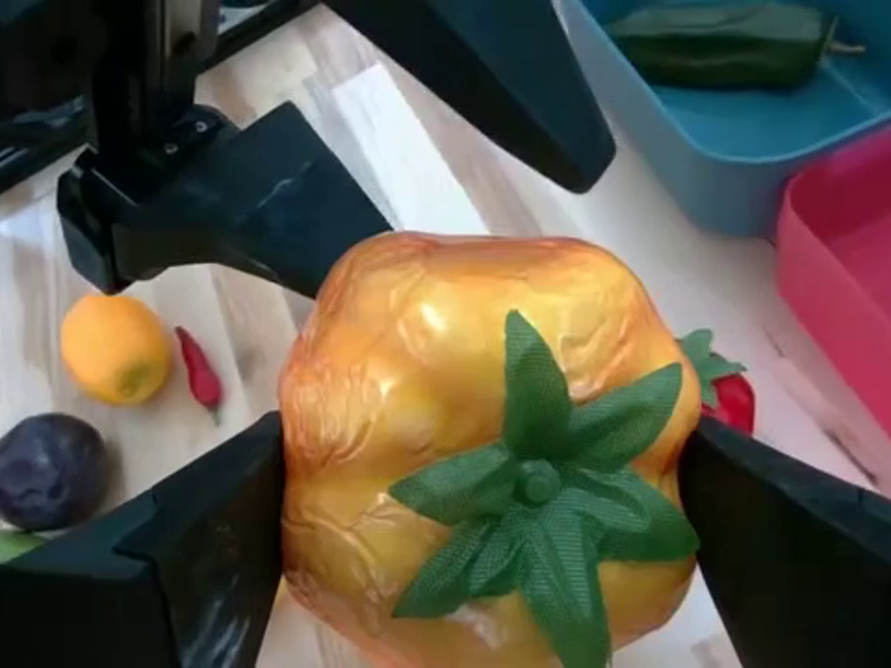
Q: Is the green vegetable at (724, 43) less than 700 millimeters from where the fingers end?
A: Yes.
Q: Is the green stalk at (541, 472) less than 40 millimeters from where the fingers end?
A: Yes.
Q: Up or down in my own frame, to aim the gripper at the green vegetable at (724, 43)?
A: Up.
